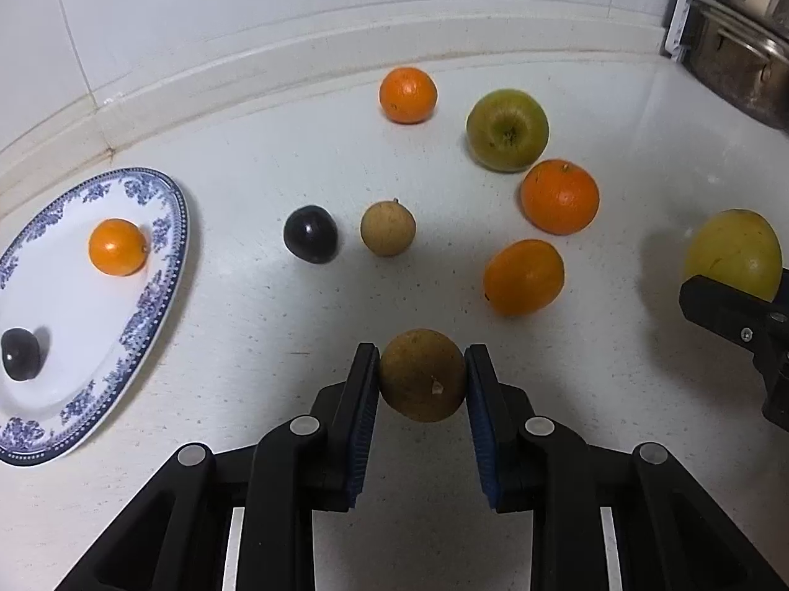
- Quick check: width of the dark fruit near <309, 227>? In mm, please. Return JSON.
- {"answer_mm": 26}
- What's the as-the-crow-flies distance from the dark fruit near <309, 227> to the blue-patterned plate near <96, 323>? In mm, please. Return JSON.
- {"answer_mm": 133}
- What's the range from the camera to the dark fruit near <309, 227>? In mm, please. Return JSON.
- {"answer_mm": 165}
